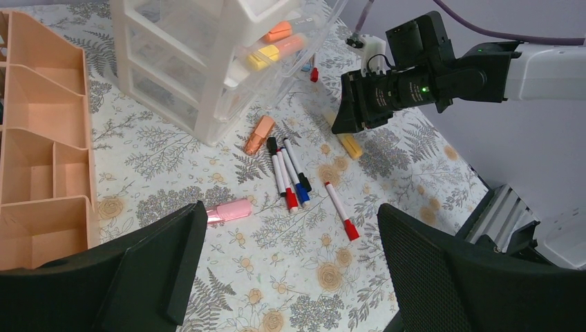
Q1. If detections are sorted by top-left-origin y in ascending order, which comes first, the orange highlighter at (287,46) or the pink highlighter at (233,210)?
Options: the pink highlighter | the orange highlighter
A1. the orange highlighter

Q2. Measuring in pixels up from the bottom edge of the photo, is the pink highlighter at (233,210) at a lesser height than the orange highlighter at (287,46)?
Options: no | yes
A2. yes

